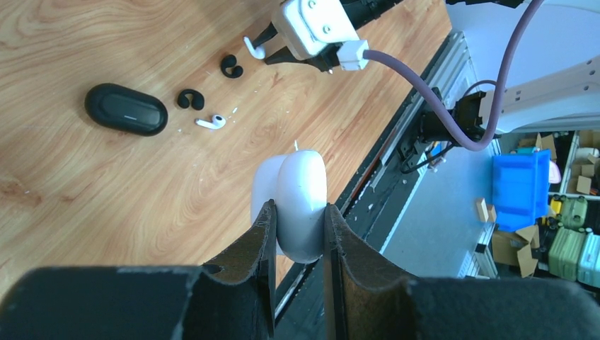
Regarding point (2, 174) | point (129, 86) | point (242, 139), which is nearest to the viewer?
point (2, 174)

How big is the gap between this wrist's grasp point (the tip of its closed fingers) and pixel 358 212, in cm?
38.8

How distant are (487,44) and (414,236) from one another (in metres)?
0.514

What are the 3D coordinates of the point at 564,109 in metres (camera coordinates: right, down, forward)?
(0.346, -0.085, 0.404)

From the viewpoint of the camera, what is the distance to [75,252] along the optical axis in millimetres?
268

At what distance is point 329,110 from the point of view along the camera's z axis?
18.37 inches

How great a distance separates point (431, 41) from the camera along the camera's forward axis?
658mm

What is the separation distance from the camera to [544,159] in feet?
2.936

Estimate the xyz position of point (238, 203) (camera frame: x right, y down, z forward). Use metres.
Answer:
(-0.082, 0.037, 0.372)

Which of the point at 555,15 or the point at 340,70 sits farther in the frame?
the point at 555,15

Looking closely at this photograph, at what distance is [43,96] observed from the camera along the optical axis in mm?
249

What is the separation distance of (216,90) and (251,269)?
1.013 feet

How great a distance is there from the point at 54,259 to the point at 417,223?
1.972ft

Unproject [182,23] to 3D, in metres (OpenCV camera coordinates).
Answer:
(-0.129, -0.157, 0.319)

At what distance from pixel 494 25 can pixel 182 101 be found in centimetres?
74.7

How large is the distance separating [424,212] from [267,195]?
0.589 m

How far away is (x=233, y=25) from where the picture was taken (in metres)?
0.356

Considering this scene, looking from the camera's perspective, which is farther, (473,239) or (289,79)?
(473,239)

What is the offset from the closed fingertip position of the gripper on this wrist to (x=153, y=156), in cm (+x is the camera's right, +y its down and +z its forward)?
(-15.2, -3.4, 15.8)

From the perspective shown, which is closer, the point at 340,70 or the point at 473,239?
the point at 340,70

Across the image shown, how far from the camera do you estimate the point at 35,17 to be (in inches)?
9.60

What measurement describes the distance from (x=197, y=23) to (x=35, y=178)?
21.3 cm

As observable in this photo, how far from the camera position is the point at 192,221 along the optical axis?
1.106 ft

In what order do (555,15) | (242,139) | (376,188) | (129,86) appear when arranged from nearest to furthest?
1. (129,86)
2. (242,139)
3. (376,188)
4. (555,15)

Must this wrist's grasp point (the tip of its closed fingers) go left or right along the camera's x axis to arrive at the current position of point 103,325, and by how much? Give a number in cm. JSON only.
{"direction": "left", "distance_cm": 1.9}

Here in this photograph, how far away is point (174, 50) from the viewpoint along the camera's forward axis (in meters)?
0.315

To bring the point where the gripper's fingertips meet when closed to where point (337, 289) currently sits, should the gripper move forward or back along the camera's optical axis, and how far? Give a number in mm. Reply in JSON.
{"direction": "back", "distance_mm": 56}
